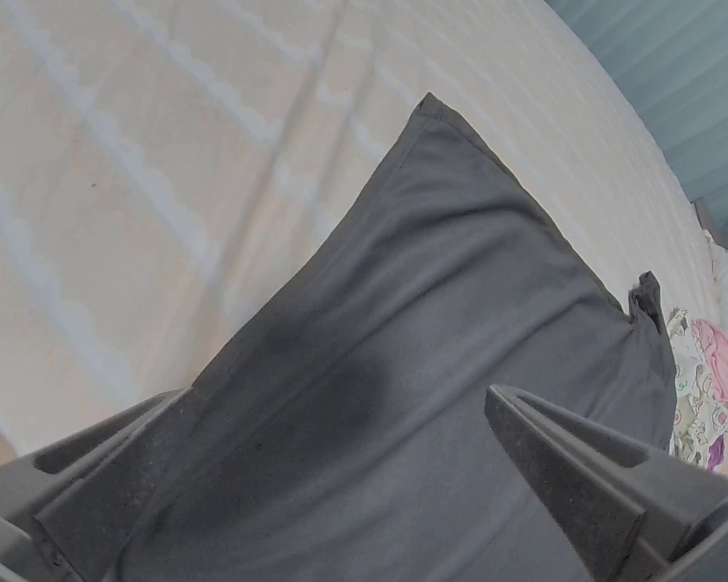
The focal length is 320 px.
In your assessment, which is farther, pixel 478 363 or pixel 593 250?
pixel 593 250

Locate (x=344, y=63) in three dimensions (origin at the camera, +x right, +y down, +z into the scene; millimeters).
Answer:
(-14, -187, 219)

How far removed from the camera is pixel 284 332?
0.16 m

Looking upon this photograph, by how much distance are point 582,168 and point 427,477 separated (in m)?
0.45

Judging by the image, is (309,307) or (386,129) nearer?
(309,307)

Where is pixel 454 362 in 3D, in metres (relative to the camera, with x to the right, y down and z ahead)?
(0.059, 0.047, 0.206)

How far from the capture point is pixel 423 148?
229mm

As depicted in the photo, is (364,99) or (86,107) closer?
(86,107)

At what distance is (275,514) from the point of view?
142 mm

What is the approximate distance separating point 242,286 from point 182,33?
200mm

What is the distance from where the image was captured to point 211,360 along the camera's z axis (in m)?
0.15

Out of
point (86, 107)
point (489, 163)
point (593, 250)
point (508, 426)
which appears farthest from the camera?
point (593, 250)

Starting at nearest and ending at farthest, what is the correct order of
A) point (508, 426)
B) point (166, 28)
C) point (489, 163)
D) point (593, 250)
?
point (508, 426) < point (166, 28) < point (489, 163) < point (593, 250)

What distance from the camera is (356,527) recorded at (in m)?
0.16

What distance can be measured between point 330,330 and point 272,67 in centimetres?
19.4

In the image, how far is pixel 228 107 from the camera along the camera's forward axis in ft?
0.56

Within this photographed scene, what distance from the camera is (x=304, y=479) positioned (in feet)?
0.50

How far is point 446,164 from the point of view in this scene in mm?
234

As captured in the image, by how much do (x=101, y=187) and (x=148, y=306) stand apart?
0.07 metres

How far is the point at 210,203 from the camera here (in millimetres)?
159

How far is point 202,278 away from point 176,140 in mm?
87

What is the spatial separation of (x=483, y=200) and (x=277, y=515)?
0.26 meters

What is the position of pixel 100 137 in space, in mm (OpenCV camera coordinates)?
(-153, -84, 132)
